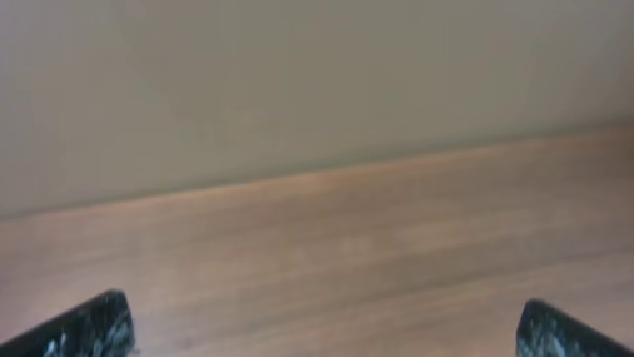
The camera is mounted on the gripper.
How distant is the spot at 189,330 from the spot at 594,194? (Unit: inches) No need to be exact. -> 21 in.
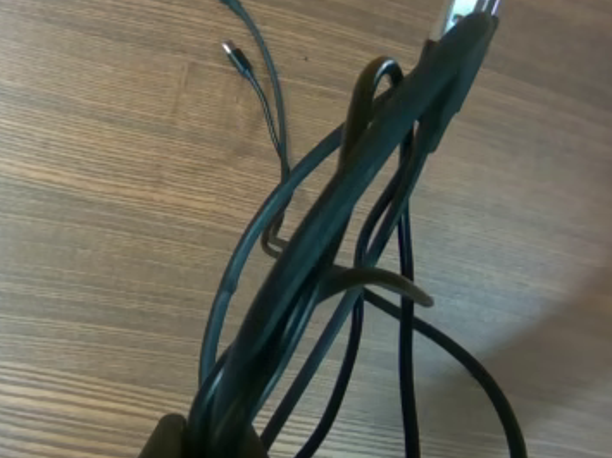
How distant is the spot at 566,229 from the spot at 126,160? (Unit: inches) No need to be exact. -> 14 in.
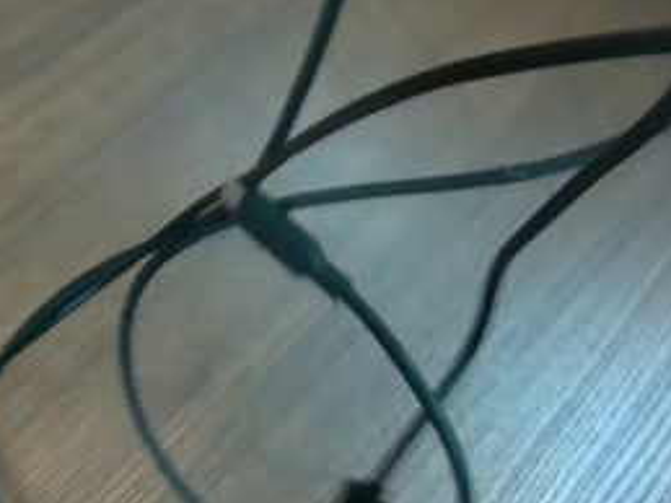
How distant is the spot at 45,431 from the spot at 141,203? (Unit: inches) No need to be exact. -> 4 in.
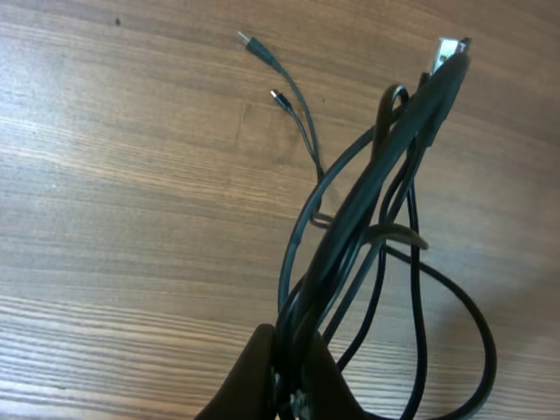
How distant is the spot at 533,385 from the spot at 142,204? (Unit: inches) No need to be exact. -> 21 in.
